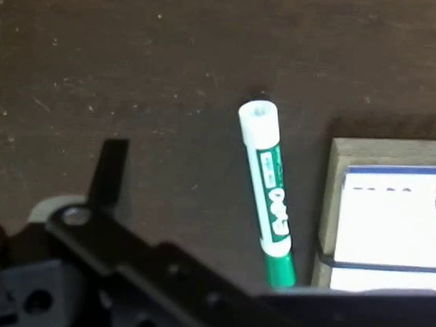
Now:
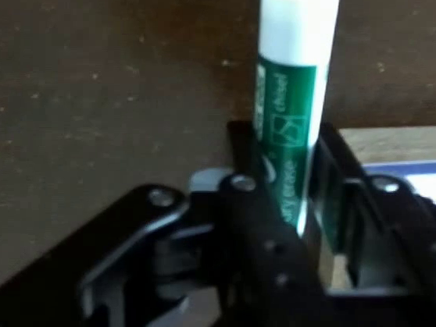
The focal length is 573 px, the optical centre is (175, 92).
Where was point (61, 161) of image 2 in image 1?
[148, 147]
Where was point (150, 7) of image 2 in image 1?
[214, 56]
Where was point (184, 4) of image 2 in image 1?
[237, 55]
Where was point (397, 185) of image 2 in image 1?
on the gripper
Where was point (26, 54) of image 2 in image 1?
[131, 80]
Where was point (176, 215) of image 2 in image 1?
on the gripper
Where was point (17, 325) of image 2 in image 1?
on the gripper
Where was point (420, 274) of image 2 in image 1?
on the gripper
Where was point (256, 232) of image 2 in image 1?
on the gripper
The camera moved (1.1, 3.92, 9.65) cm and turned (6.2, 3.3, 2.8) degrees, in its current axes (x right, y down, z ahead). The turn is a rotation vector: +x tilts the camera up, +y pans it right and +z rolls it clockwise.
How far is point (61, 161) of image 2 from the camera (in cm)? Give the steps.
In image 1: (148, 147)
Lens distortion: small
Without the rotation = (148, 147) rotated by (-6.2, -3.3, -2.8) degrees = (118, 213)
Shift in x = 118 − 61 = 57 px
Pixels from centre = 118 − 175 = -57 px
Depth = (focal length × move right − pixels from centre × move ahead) / shift = (573 × 1.1 − (-57) × 9.65) / 57 = (630.3 − (-550.05)) / 57 = 1180.35 / 57 = 20.7 cm
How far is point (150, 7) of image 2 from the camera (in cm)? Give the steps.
In image 1: (214, 56)
Lens distortion: small
Without the rotation = (214, 56) rotated by (-6.2, -3.3, -2.8) degrees = (181, 117)
Shift in y = 117 − 7 = 110 px
Pixels from centre = 117 − 92 = 25 px
Depth = (focal length × move down − pixels from centre × move ahead) / shift = (573 × 3.92 − 25 × 9.65) / 110 = (2246.16 − 241.25) / 110 = 2004.91 / 110 = 18.2 cm
